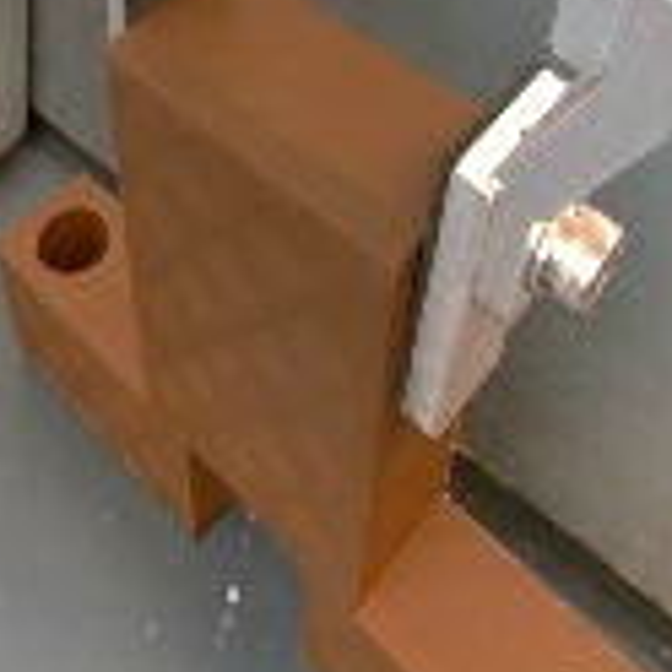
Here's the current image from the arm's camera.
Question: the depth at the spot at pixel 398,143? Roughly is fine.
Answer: 13 centimeters

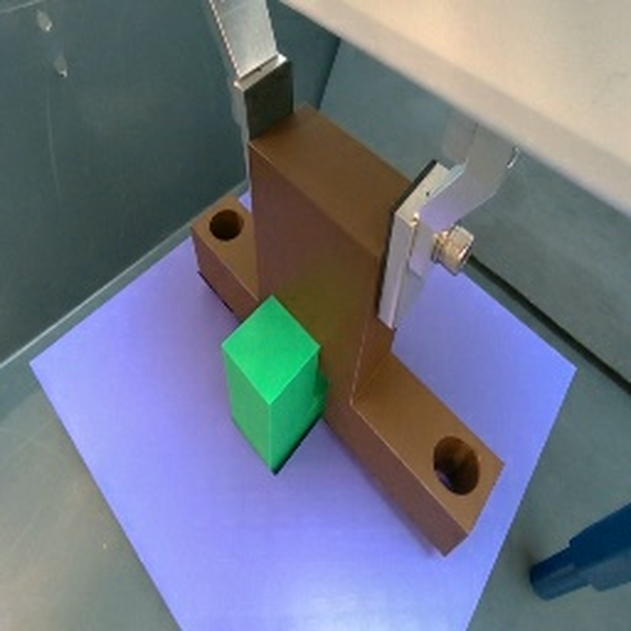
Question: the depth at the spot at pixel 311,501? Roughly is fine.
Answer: 19 centimeters

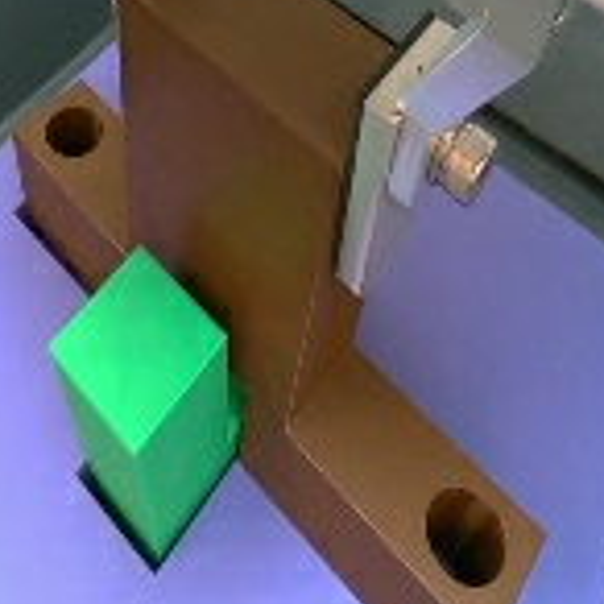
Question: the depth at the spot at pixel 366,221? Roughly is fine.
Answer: 12 centimeters

